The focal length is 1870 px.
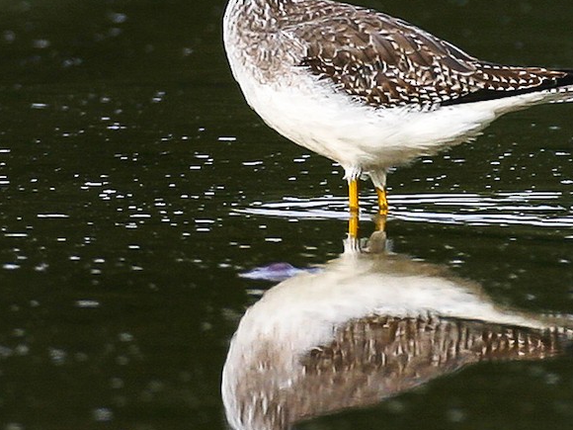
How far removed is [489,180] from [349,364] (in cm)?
298

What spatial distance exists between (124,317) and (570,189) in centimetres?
293

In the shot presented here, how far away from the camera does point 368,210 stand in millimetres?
9064

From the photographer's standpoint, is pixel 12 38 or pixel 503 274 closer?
pixel 503 274

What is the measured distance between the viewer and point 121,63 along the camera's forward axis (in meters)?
12.2

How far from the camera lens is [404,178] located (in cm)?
982

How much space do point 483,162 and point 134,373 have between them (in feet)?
12.2

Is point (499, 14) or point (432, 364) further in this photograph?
point (499, 14)

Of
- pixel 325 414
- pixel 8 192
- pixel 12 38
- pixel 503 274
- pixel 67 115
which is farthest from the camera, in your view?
pixel 12 38

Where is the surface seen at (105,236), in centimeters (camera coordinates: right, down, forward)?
(-81, 10, 838)

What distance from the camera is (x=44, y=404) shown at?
246 inches

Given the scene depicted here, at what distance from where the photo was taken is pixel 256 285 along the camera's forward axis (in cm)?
768

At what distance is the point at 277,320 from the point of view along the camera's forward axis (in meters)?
7.16

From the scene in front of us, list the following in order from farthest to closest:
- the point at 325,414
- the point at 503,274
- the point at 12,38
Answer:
the point at 12,38, the point at 503,274, the point at 325,414

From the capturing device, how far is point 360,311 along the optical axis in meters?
7.32

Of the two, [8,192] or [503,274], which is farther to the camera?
[8,192]

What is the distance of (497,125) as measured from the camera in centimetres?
1087

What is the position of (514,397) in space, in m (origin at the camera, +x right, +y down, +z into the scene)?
(0.77, 0.62, 6.38)

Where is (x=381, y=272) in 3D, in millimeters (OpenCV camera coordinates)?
(402, 242, 7942)

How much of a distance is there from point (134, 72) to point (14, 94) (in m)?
0.93

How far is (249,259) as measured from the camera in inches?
317

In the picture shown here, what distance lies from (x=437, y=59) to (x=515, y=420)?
3062 millimetres

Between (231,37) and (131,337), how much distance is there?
287cm
